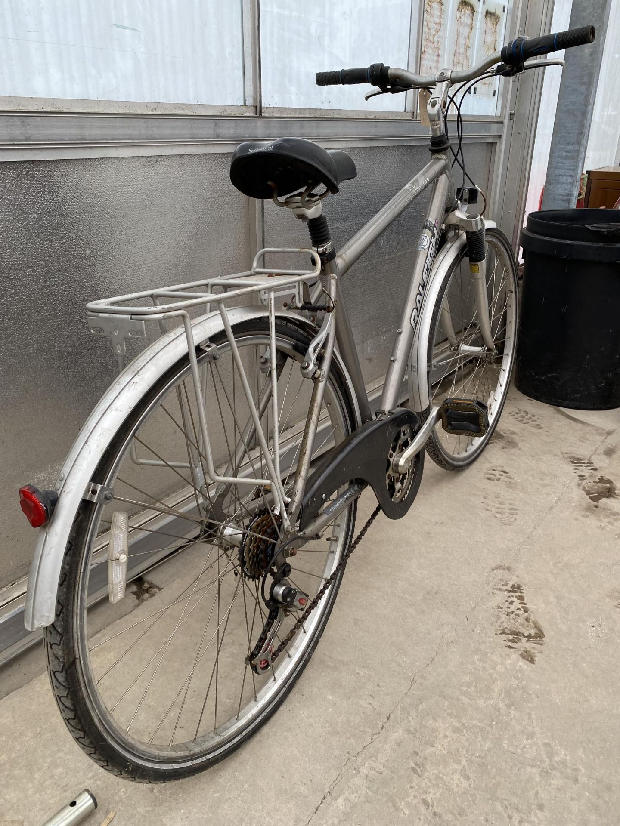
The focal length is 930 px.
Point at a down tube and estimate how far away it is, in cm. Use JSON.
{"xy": [415, 294], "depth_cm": 180.2}
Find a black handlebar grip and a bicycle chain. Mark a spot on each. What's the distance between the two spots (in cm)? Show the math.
Black handlebar grip: pixel (545, 44), depth ~ 158.9 cm
Bicycle chain: pixel (324, 587), depth ~ 156.2 cm
Offset across the image ~ 99.8 cm
Depth offset = 158.9 - 156.2 = 2.7 cm
Distance = sqrt(offset across the image**2 + depth offset**2) = sqrt(99.8**2 + 2.7**2) = 99.8 cm
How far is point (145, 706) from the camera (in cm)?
153.1
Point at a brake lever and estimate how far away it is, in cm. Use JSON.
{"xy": [525, 66], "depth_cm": 171.2}
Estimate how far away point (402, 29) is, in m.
2.144
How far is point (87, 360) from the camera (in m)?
1.594
